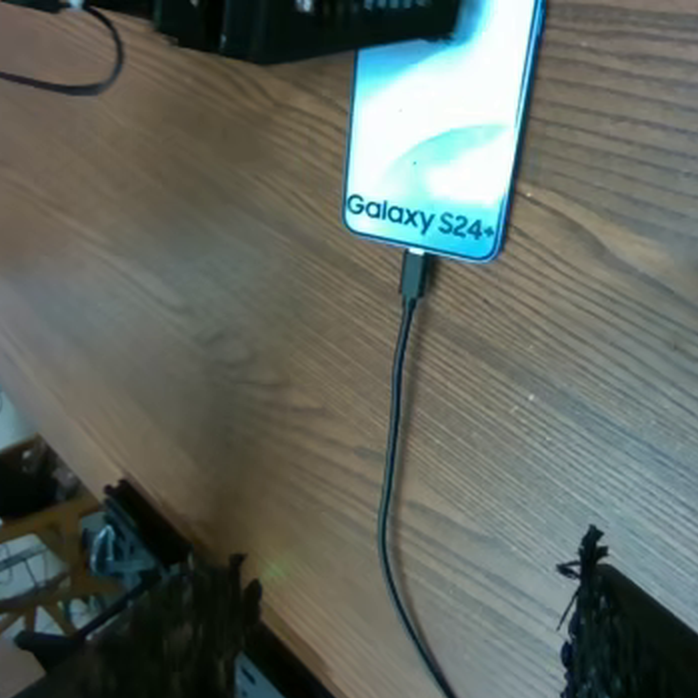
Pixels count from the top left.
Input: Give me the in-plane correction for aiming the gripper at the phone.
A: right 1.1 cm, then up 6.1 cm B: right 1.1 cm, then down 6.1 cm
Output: A
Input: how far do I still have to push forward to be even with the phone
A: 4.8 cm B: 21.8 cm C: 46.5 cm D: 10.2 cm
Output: B
